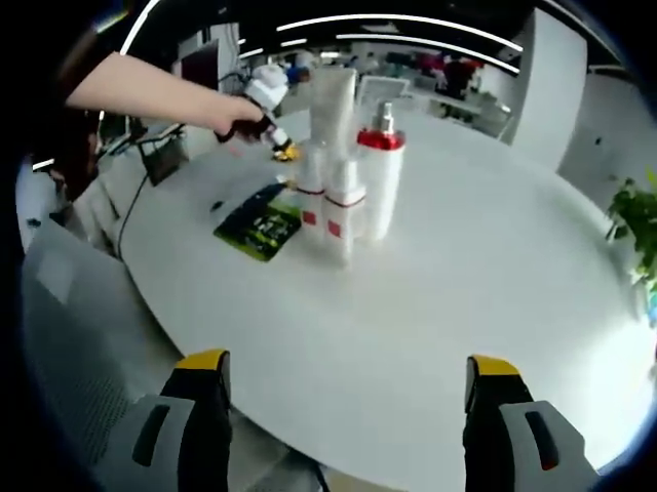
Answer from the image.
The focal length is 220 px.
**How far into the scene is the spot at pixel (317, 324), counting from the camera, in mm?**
188

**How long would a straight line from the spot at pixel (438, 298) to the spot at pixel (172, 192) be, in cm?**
53.2

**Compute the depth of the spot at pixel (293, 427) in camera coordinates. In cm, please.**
12.7

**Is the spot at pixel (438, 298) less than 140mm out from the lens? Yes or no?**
No

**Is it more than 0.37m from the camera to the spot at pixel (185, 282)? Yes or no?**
No

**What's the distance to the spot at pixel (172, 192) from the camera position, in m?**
0.358

